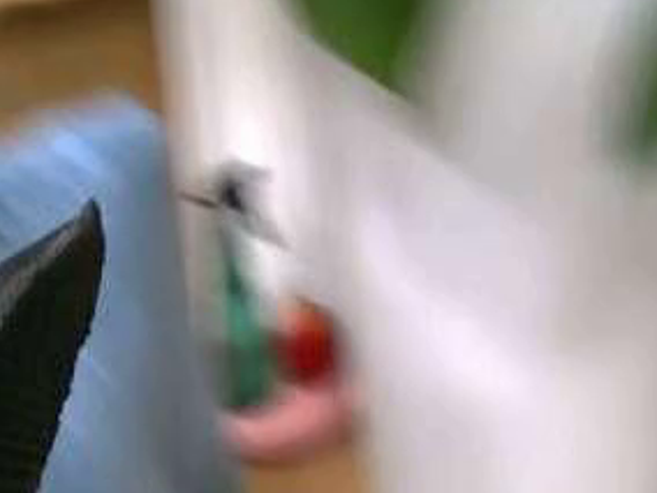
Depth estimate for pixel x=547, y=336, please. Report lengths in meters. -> I'd say 0.559 meters.
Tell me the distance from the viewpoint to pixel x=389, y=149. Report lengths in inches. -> Looks like 22.1 inches.
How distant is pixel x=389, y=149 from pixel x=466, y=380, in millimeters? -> Estimated: 148 millimeters.
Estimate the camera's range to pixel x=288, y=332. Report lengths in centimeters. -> Close to 93.6 centimeters.
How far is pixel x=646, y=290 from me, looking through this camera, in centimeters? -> The depth is 56.6 centimeters.
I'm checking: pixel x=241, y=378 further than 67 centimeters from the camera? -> Yes.
